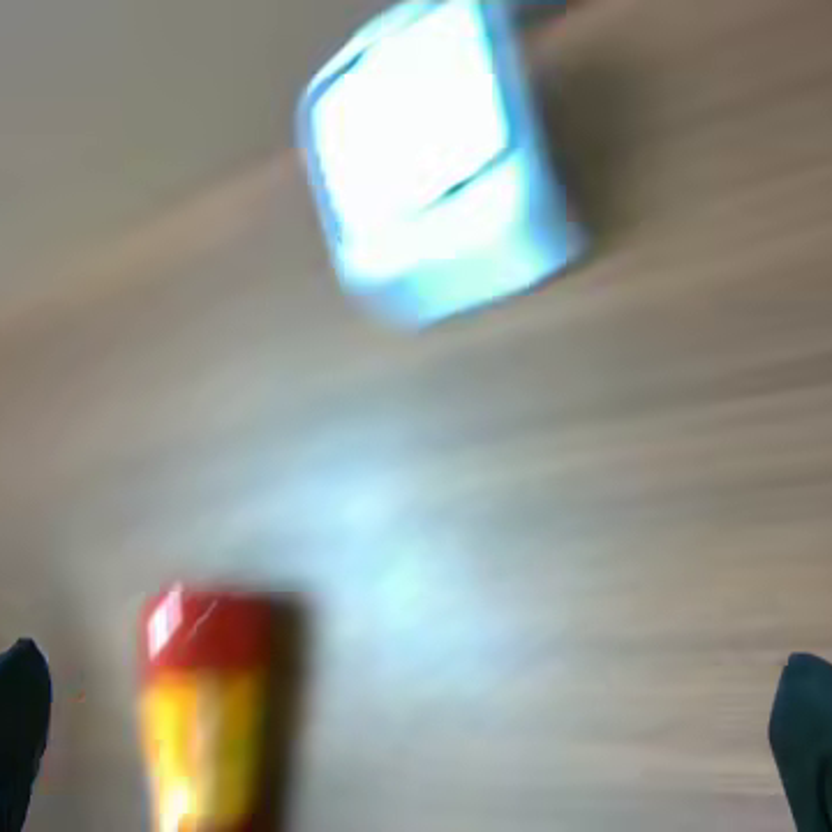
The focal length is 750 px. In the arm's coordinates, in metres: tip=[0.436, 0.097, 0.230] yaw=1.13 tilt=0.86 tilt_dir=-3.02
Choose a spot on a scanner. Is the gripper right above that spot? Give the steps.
Scanner: at (431, 160)
Going straight down, the gripper lands at: (738, 643)
Offset right in the image ~ -0.097 m
Offset up in the image ~ 0.211 m
Image right, in the arm's axes = (cos(yaw), sin(yaw)) = (cos(1.13), sin(1.13)) = (0.427, 0.904)
Image up, in the arm's axes = (-sin(yaw), cos(yaw)) = (-0.904, 0.427)
Move = offset right * image right + offset up * image up = -0.097 * (0.427, 0.904) + 0.211 * (-0.904, 0.427) = (-0.232, 0.002) m
New position = tip + move = (0.436, 0.097) + (-0.232, 0.002) = (0.204, 0.099) m
Length of the move = sqrt((-0.232)**2 + 0.002**2) = 0.232 m
Lined up (within 0.02 m)? 0.232 >= 0.02, so no
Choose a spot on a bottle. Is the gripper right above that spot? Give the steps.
Bottle: at (211, 708)
Going straight down, the gripper lands at: (738, 643)
Offset right in the image ~ -0.249 m
Offset up in the image ~ -0.035 m
Image right, in the arm's axes = (cos(yaw), sin(yaw)) = (cos(1.13), sin(1.13)) = (0.427, 0.904)
Image up, in the arm's axes = (-sin(yaw), cos(yaw)) = (-0.904, 0.427)
Move = offset right * image right + offset up * image up = -0.249 * (0.427, 0.904) + (-0.035) * (-0.904, 0.427) = (-0.075, -0.240) m
New position = tip + move = (0.436, 0.097) + (-0.075, -0.240) = (0.361, -0.143) m
Length of the move = sqrt((-0.075)**2 + (-0.240)**2) = 0.251 m
Lined up (within 0.02 m)? 0.251 >= 0.02, so no
